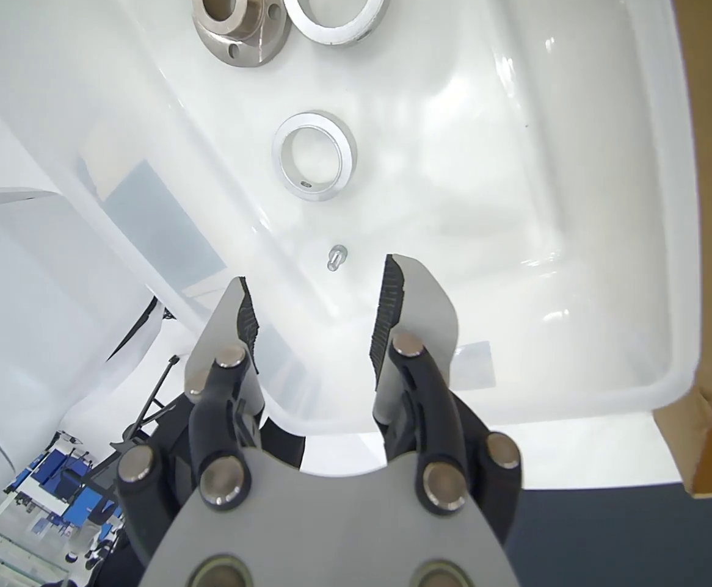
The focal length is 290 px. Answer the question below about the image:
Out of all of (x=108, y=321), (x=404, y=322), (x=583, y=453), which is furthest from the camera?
(x=583, y=453)

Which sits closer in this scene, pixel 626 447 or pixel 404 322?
pixel 404 322

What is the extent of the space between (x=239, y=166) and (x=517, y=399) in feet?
0.69

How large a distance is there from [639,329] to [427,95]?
14.7 cm

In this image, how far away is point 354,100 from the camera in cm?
15.7

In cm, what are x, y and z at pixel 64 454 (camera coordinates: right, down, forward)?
(-341.3, 189.9, 308.6)

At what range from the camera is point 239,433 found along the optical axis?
68 mm

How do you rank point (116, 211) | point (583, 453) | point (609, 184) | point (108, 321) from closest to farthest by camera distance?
point (116, 211) < point (609, 184) < point (108, 321) < point (583, 453)

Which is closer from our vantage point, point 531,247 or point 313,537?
point 313,537

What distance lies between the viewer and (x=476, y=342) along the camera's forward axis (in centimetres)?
17.5

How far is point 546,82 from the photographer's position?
0.14 m

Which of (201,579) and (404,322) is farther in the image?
(404,322)

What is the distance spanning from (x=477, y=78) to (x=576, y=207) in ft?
0.29

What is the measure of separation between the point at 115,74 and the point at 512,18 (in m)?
0.23

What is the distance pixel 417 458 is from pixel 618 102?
7.21 inches

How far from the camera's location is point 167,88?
169mm

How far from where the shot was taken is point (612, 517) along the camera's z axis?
0.35 metres

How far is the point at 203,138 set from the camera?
0.18 m

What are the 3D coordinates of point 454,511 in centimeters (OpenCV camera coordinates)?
(1.8, 4.0, 5.5)

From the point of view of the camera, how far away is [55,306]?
221 mm

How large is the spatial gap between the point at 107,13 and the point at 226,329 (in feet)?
0.71

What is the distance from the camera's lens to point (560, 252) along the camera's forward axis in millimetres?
183

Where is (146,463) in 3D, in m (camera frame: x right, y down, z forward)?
(-0.047, 0.039, 0.063)
